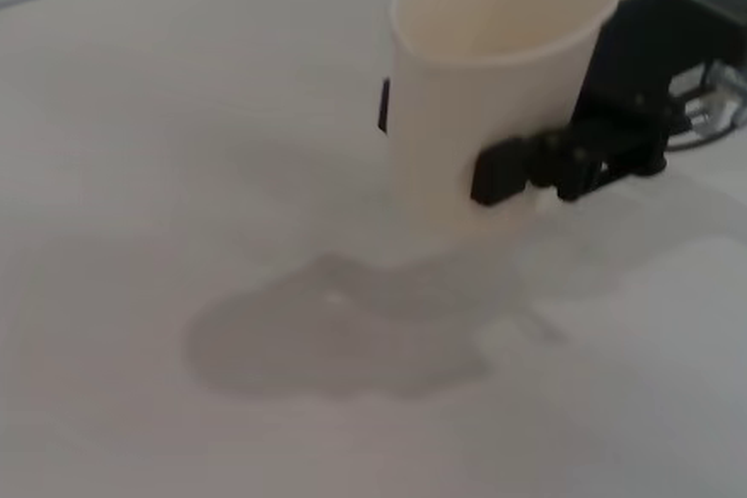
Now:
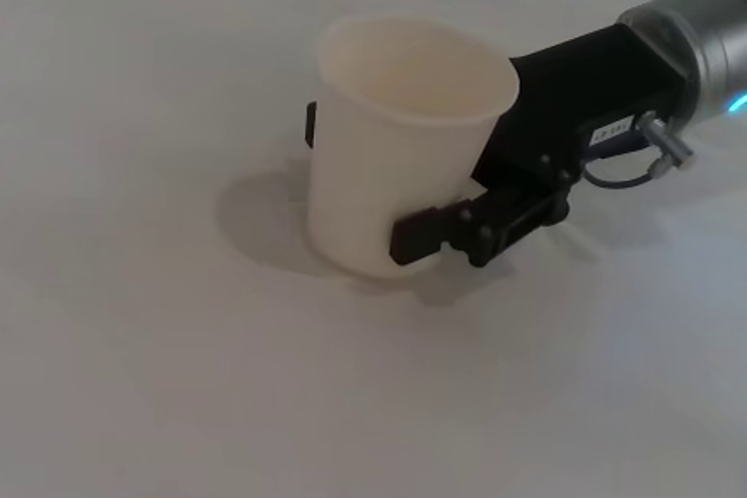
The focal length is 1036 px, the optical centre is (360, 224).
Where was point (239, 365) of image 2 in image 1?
[335, 447]
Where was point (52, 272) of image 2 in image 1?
[167, 358]
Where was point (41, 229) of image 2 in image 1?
[157, 318]
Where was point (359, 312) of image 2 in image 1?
[442, 400]
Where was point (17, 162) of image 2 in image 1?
[135, 257]
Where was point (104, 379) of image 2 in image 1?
[216, 457]
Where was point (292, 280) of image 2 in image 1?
[380, 368]
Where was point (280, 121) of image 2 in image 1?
[367, 219]
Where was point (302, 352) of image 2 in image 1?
[391, 436]
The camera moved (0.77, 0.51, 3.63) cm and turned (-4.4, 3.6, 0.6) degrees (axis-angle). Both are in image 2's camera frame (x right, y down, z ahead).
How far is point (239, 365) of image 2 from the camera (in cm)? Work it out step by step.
Match in image 1: (335, 447)
Lens distortion: small
Without the rotation = (335, 447) rotated by (4.4, -3.6, -0.6) degrees = (272, 366)
Shift in x = 272 - 239 = 33 px
Pixels from centre = 272 - 360 = -88 px
Depth = (focal length * move right - pixels from centre * move ahead) / shift = (1036 * 0.77 - (-88) * 3.63) / 33 = (797.72 - (-319.44)) / 33 = 1117.16 / 33 = 33.9 cm
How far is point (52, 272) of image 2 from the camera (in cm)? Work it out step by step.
Match in image 1: (167, 358)
Lens distortion: small
Without the rotation = (167, 358) rotated by (4.4, -3.6, -0.6) degrees = (101, 281)
Shift in x = 101 - 52 = 49 px
Pixels from centre = 101 - 360 = -259 px
Depth = (focal length * move right - pixels from centre * move ahead) / shift = (1036 * 0.77 - (-259) * 3.63) / 49 = (797.72 - (-940.17)) / 49 = 1737.89 / 49 = 35.5 cm
